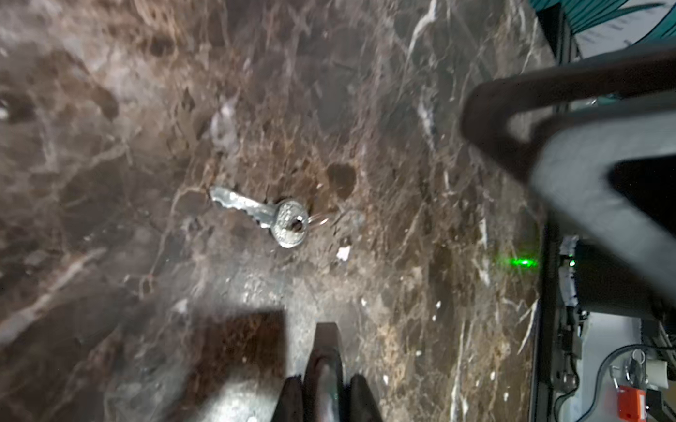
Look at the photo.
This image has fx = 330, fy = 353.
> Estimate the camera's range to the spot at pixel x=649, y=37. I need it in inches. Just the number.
16.6
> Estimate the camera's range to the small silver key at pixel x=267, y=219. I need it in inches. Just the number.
4.6
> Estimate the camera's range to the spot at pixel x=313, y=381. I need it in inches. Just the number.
3.3
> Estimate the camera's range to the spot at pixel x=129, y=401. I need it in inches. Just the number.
3.4
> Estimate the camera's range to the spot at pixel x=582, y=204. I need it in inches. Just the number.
2.8
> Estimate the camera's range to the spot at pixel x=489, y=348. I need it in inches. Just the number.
8.9
